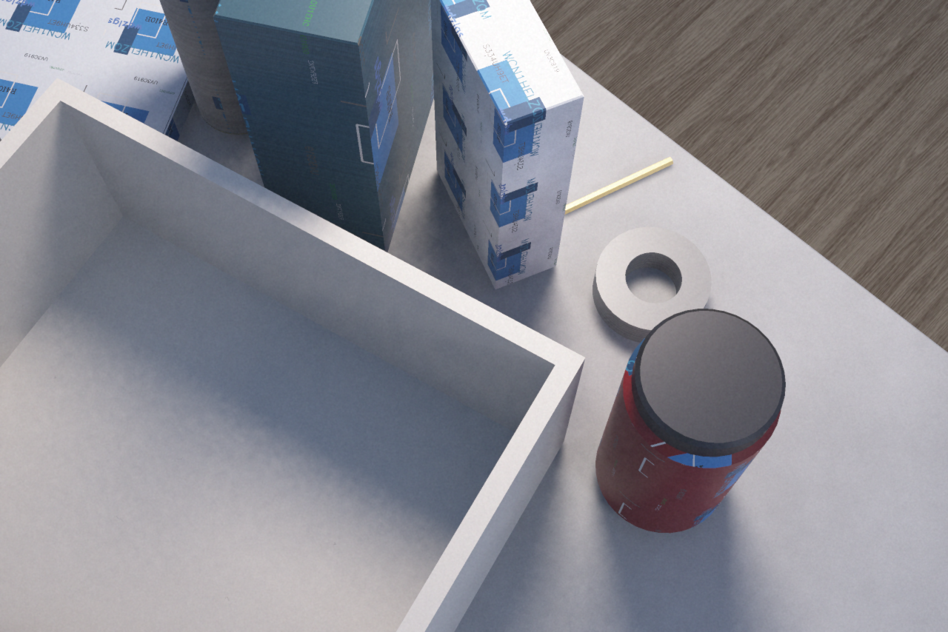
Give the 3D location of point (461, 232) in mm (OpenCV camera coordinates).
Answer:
(-8, -49, 682)

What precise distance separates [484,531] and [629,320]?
191mm

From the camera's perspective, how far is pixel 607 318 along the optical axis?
65.2 centimetres

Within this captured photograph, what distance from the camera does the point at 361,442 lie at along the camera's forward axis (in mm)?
625

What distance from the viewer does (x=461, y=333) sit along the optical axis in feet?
1.80

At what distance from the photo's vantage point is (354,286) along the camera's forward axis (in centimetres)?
57.3

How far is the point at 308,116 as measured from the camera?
555mm

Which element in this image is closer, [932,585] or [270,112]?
[270,112]

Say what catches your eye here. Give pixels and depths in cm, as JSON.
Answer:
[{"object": "jar", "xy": [689, 419], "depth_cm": 48.6}]

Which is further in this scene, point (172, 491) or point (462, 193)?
point (462, 193)

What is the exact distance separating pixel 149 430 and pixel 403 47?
0.806ft

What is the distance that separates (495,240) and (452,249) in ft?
0.21

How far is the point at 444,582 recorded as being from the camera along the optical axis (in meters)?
0.48

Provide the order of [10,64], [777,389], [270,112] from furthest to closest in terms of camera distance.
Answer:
[10,64], [270,112], [777,389]

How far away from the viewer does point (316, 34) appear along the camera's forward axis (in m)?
0.49

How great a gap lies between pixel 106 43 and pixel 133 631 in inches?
13.99

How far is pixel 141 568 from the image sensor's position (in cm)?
59.6

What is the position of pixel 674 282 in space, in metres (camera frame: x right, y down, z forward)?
(0.116, -0.019, 0.668)
